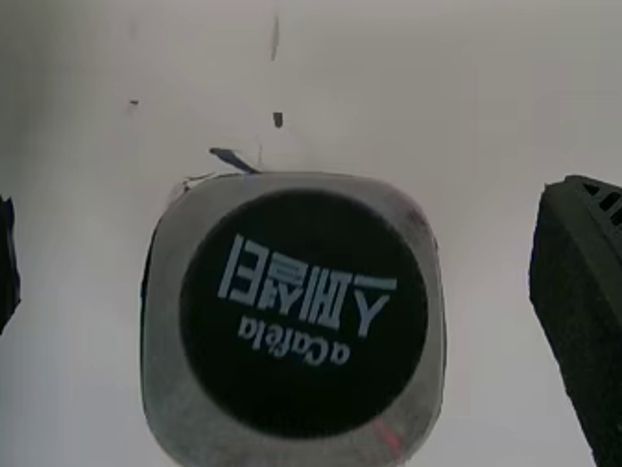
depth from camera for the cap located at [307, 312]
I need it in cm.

Depth: 11.2 cm.

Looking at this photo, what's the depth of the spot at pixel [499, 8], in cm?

Depth: 30.0 cm.

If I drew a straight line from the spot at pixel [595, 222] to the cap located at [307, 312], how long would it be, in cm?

The distance is about 4.4 cm.

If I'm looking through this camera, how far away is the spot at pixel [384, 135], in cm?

Maybe 29.0 cm.

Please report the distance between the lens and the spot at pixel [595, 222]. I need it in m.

Roughly 0.101 m from the viewpoint.

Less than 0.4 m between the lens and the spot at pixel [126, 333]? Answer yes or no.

Yes.

